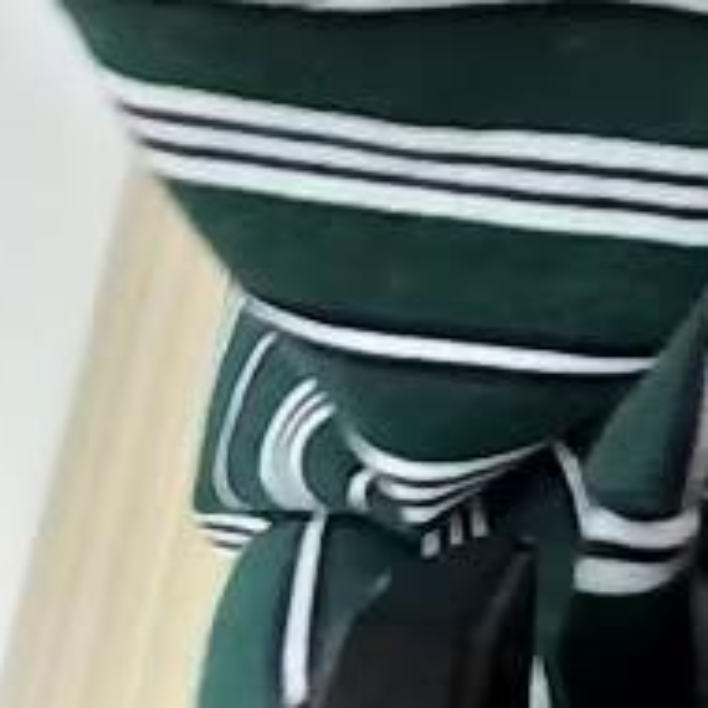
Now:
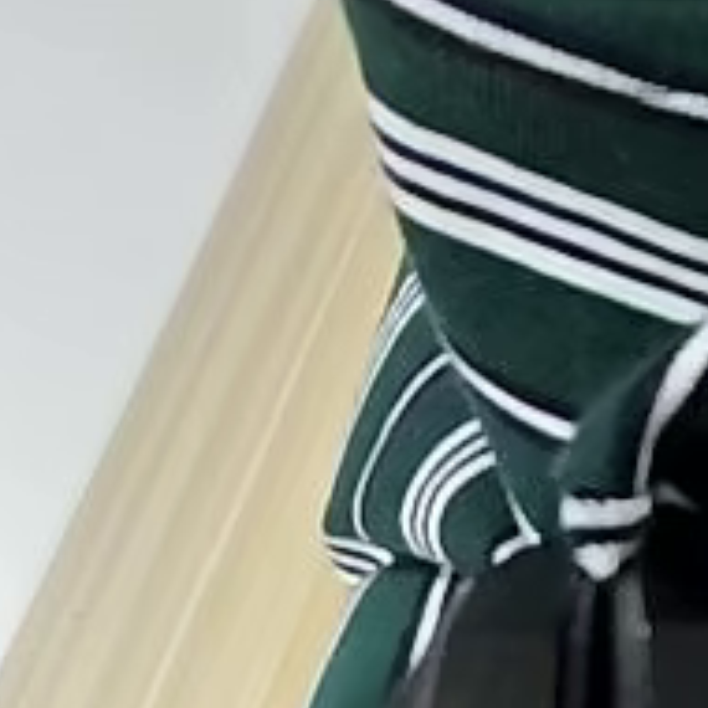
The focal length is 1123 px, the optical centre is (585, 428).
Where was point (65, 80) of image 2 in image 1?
out of view
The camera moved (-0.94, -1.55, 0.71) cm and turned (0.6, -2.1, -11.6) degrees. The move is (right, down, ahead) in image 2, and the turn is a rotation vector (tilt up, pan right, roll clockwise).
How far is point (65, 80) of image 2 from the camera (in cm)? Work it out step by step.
Match in image 1: out of view, so can't triangulate
Estimated depth: about 65.8 cm
